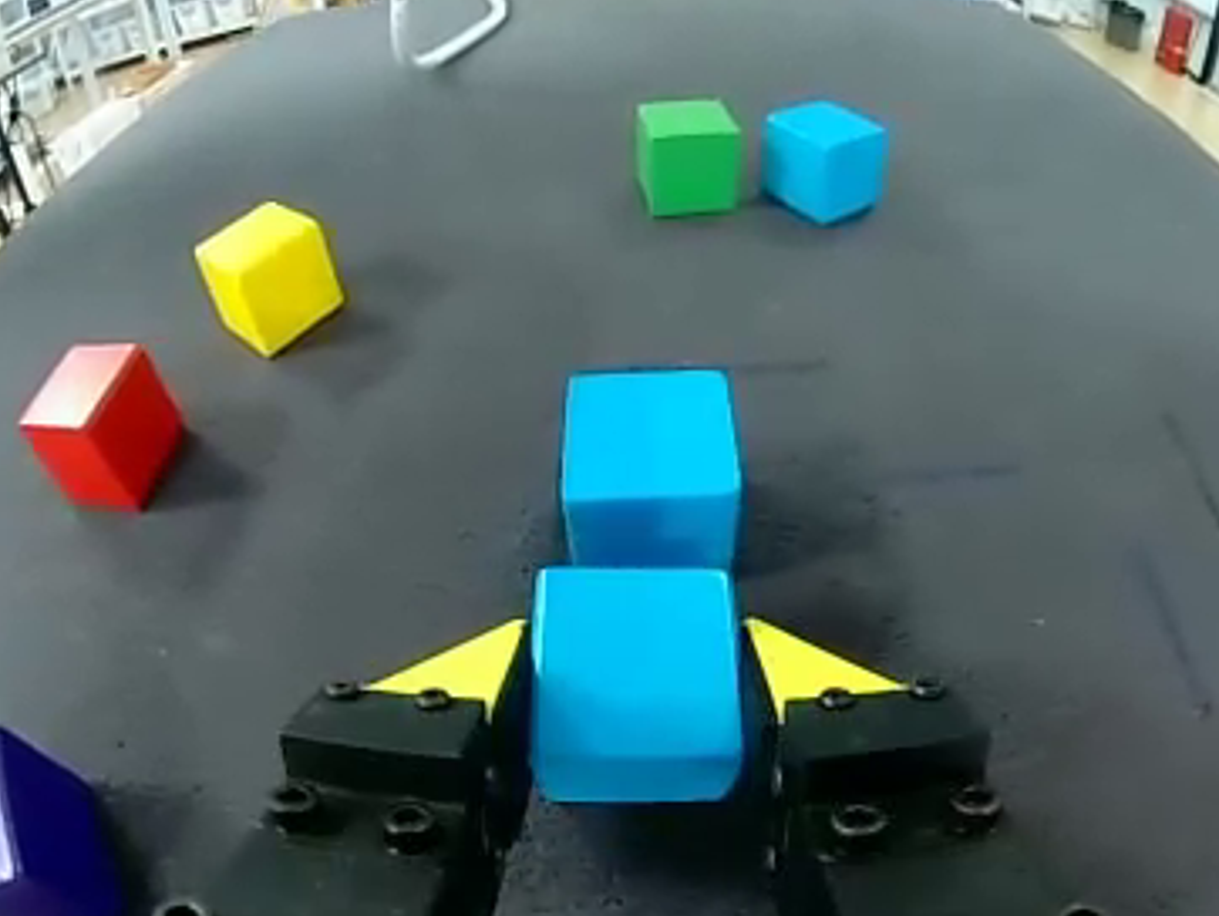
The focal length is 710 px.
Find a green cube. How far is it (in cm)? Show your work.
Position in the image: (688, 146)
Edges: (638, 159), (739, 159)
Span in the image = 739 - 638 = 101 px
Real span: about 3.3 cm
Distance = focal length * real span / span in the image = 710 * 3.3 / 101 = 23.2 cm
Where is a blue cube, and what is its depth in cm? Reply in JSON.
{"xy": [634, 648], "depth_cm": 9.3}
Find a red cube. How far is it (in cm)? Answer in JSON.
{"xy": [106, 429], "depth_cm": 12.9}
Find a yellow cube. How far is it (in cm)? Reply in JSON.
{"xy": [271, 264], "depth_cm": 17.3}
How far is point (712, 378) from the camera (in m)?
0.13
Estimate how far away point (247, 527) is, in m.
0.14
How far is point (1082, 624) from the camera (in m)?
0.12
